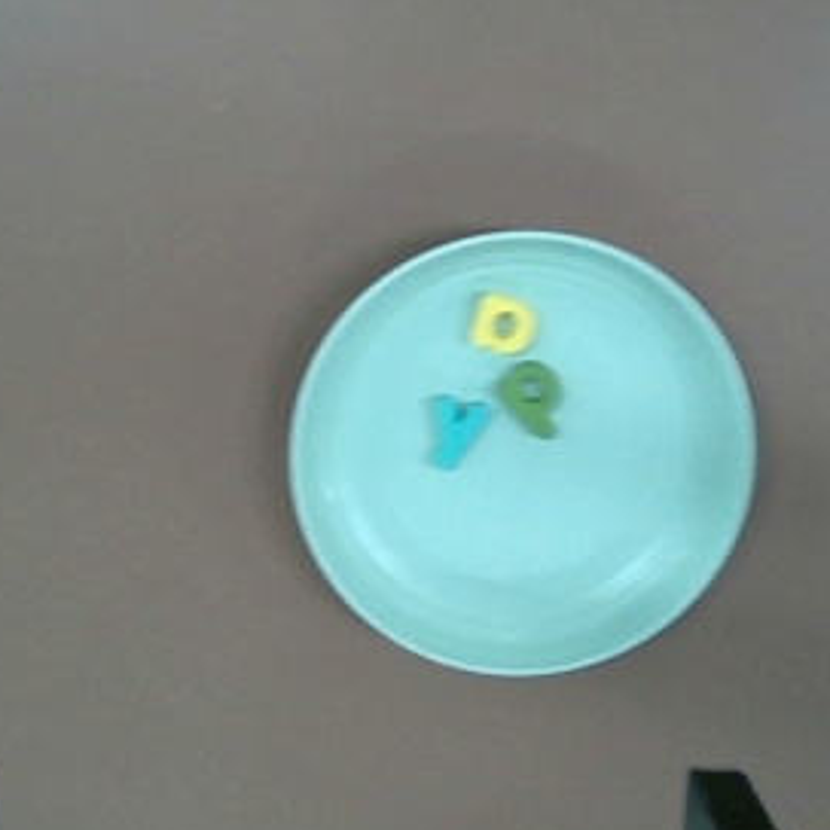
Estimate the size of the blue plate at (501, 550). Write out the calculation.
Actual size ≈ 20.0 cm
Edge pixels: (291, 453), (755, 453)
Size in the image = 755 − 291 = 464 px
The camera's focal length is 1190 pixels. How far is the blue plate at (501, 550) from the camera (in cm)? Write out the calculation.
Distance from the camera = focal length × actual size ÷ size in the image = 1190 × 20.0 ÷ 464 = 51.3 cm
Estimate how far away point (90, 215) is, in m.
0.51
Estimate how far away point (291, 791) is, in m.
0.57
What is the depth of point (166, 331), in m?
0.52
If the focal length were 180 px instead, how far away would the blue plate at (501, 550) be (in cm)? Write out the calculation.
Distance from the camera = focal length × actual size ÷ size in the image = 180 × 20.0 ÷ 464 = 7.8 cm
